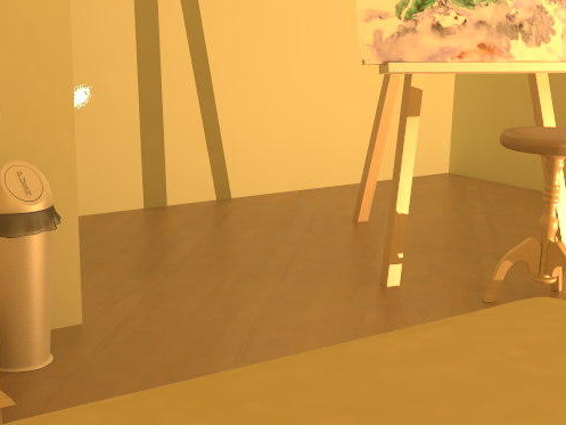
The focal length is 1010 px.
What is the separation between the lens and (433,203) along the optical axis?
16.1ft

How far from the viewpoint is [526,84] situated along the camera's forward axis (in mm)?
5334

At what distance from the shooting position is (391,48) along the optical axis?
3.36 meters

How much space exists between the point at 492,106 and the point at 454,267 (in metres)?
2.04

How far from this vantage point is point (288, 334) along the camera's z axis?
2.90 meters

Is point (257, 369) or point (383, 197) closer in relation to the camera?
point (257, 369)

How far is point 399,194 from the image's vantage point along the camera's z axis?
3.44m

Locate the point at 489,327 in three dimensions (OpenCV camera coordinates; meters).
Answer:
(0.33, 0.19, 1.63)

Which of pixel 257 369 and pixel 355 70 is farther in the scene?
pixel 355 70

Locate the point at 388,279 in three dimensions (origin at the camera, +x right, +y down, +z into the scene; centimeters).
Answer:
(36, 23, 343)

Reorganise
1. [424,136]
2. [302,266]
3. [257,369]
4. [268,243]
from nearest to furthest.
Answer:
[257,369] < [302,266] < [268,243] < [424,136]

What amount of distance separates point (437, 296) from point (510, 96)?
7.85 feet

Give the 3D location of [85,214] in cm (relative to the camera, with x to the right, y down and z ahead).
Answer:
(-87, 1, 448)

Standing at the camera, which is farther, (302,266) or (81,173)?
(81,173)

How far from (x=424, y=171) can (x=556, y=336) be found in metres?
4.17

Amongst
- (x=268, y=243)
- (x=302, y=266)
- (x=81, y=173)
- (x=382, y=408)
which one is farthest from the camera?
(x=81, y=173)

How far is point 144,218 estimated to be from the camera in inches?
175

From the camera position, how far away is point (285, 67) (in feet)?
16.4

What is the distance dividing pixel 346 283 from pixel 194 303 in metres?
0.57

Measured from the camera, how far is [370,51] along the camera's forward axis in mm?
3327

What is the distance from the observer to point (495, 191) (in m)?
5.26

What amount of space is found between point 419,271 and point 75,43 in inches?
70.1

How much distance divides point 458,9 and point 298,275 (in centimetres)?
105
